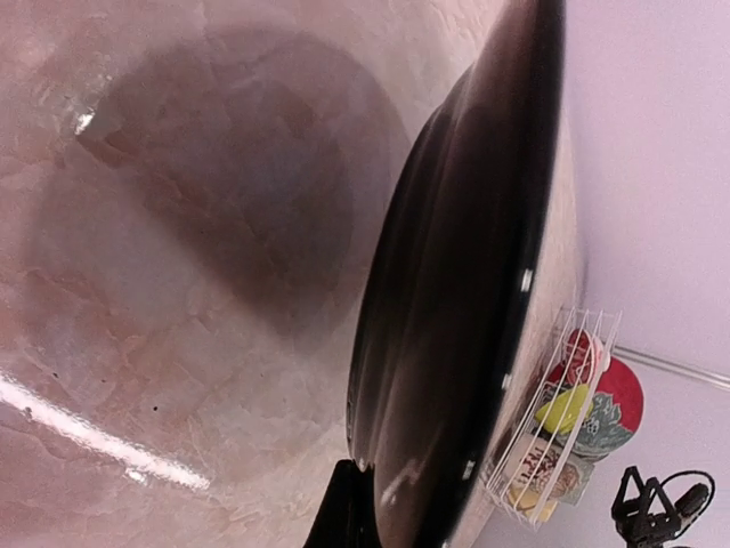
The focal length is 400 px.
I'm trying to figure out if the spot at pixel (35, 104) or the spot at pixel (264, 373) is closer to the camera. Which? the spot at pixel (35, 104)
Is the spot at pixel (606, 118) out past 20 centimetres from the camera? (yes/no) yes
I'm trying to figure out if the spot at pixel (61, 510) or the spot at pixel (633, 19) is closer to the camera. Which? the spot at pixel (61, 510)
